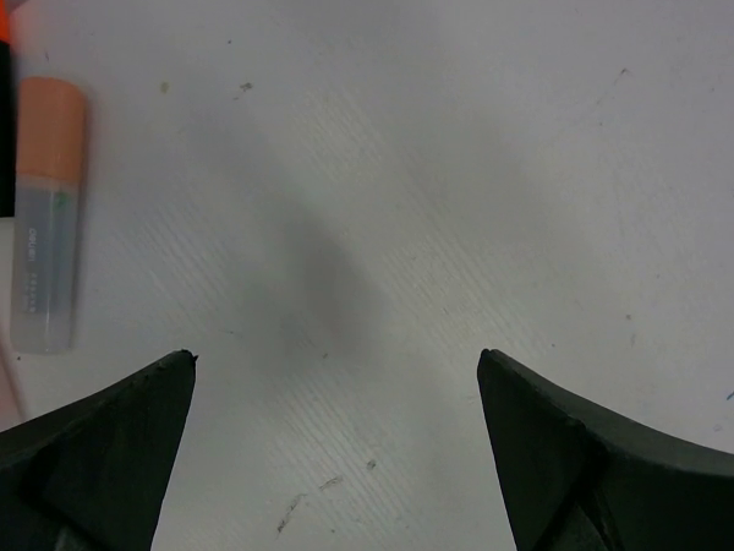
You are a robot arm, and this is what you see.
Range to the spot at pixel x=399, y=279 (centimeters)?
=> 23.3 cm
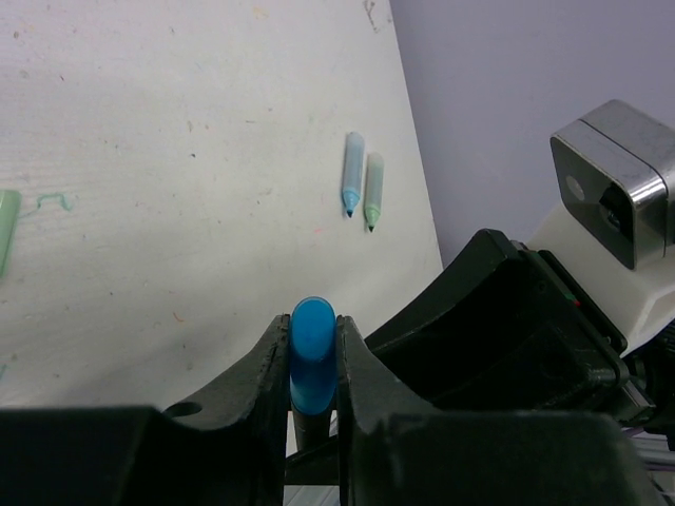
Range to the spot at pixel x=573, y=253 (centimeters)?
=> 15.6 cm
